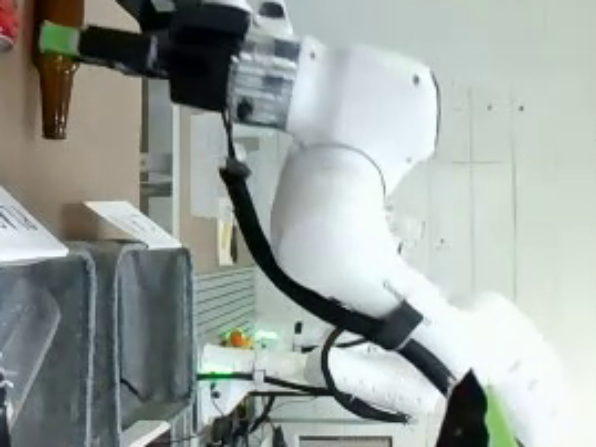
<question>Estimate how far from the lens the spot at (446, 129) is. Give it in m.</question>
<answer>3.574 m.</answer>
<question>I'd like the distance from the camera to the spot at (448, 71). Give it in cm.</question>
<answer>358.5 cm.</answer>
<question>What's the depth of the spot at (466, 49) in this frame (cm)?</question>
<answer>356.9 cm.</answer>
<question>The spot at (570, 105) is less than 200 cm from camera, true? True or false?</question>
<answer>False.</answer>
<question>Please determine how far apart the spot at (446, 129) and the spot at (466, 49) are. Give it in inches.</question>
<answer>14.9 in.</answer>
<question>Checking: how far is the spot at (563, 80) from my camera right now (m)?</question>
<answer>3.450 m.</answer>
